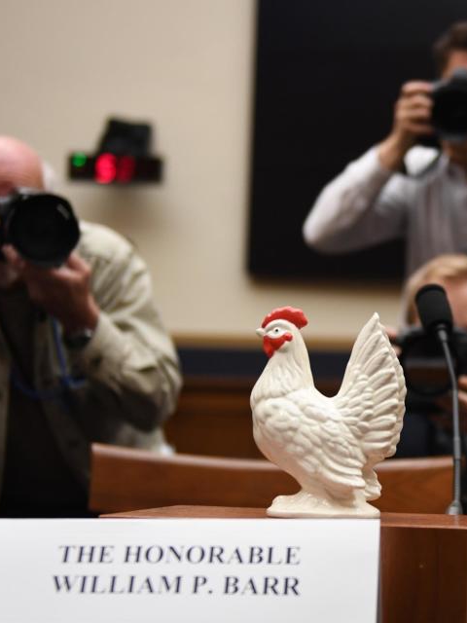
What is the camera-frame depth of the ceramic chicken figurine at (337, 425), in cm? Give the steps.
Edges: (299, 308), (299, 517)
Physical size across the view ≈ 16.2 cm
Size in pixels = 517 − 308 = 209 px
Focal length ≈ 1080 px
Distance = focal length × physical size ÷ size in pixels = 1080 × 16.2 ÷ 209 = 83.7 cm
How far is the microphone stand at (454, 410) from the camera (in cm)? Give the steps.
Edges: (446, 331), (457, 515)
Physical size across the view ≈ 17.9 cm
Size in pixels = √((457 − 446)² + (515 − 331)²) = 184 px
Distance = focal length × physical size ÷ size in pixels = 1080 × 17.9 ÷ 184 = 105.1 cm
